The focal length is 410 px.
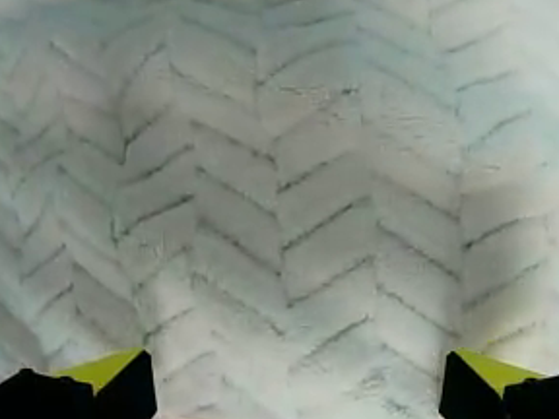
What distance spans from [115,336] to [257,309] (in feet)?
0.168

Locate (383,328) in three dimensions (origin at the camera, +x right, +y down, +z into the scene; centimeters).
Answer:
(2.9, 3.3, 10.9)

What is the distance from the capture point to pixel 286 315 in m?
0.114

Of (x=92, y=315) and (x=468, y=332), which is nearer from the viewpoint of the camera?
(x=468, y=332)

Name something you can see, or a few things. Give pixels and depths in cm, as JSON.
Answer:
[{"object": "towel", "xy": [313, 107], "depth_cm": 11.9}]

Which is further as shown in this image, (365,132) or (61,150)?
(61,150)

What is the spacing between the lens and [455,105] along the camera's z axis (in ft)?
0.365

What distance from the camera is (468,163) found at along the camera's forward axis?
10.9 cm

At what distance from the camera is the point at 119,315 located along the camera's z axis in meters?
0.125

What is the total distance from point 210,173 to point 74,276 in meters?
0.062

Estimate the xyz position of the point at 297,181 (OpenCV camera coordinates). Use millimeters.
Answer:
(5, -8, 117)

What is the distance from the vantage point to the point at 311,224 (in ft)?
0.379

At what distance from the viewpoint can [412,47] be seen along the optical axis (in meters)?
0.116

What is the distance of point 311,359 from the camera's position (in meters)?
0.111

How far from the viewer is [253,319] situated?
4.56 inches

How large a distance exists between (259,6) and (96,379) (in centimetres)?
12.2

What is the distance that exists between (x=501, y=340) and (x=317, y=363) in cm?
5.5
